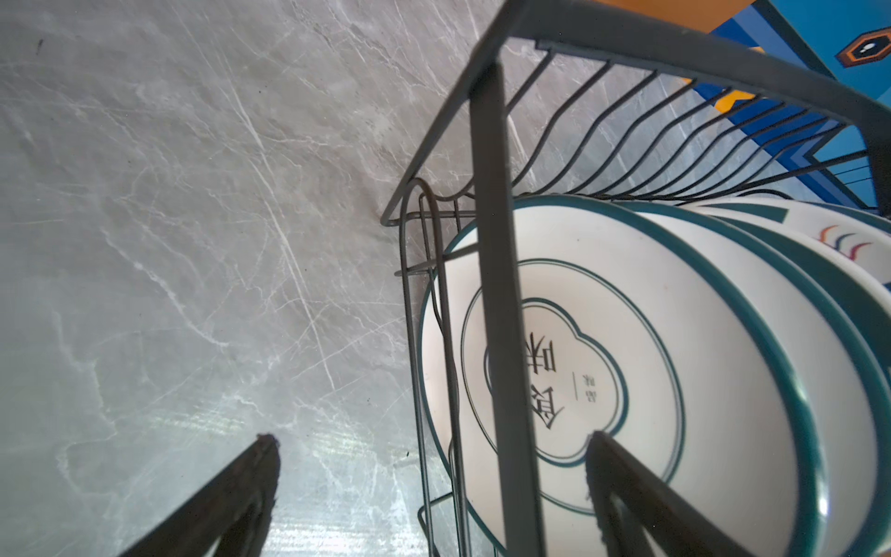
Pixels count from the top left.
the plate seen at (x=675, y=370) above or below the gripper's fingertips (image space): above
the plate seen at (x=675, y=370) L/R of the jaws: right
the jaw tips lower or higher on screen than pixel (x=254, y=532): higher
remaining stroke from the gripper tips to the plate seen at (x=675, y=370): 3.2 cm
